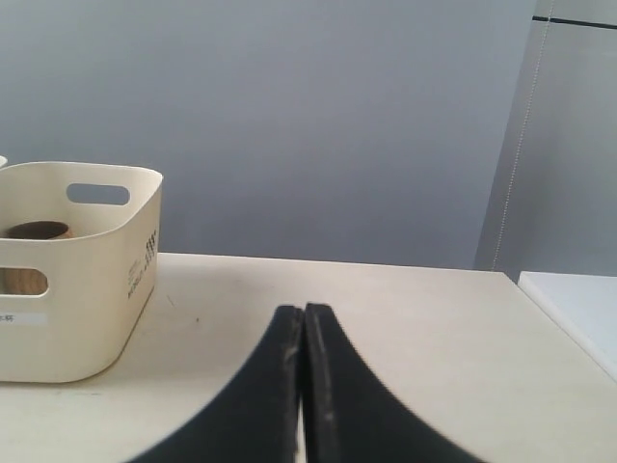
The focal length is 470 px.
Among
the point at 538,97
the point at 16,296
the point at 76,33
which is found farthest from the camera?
the point at 538,97

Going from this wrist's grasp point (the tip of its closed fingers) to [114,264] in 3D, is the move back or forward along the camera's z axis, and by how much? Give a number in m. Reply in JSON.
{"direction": "forward", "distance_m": 0.295}

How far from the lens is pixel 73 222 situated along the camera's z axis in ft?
1.981

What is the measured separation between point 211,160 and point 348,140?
10.65 inches

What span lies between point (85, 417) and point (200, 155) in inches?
23.49

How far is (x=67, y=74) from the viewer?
33.55 inches

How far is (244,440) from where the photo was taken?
0.208ft

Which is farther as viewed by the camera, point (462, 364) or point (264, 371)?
point (462, 364)

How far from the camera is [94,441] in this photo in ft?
1.222

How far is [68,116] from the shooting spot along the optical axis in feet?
2.883

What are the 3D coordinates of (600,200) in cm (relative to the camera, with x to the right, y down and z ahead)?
(64.3, -2.6, 105.4)

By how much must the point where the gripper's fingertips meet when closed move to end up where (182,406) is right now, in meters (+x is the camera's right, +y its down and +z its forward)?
(-0.108, 0.137, 0.296)

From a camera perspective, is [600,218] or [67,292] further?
[600,218]

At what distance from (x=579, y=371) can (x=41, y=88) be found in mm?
928

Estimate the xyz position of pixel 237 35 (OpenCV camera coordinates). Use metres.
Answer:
(-0.123, -0.314, 0.848)

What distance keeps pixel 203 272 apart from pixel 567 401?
17.69 inches

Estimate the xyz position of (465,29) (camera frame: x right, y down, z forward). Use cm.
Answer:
(28.8, -33.3, 87.2)

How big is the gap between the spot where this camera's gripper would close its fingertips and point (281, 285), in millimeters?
527

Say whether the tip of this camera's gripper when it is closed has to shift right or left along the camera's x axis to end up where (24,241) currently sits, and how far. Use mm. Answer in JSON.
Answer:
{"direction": "left", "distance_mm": 216}

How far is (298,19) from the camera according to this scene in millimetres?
846

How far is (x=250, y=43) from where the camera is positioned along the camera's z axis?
85.5cm

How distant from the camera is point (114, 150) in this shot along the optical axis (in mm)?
907

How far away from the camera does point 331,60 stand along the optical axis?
87.5 centimetres

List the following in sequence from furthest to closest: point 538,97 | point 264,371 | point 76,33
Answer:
point 538,97 > point 76,33 > point 264,371

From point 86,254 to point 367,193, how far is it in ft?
2.173

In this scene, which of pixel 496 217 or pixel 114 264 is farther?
pixel 496 217

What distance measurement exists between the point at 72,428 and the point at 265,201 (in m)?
0.622
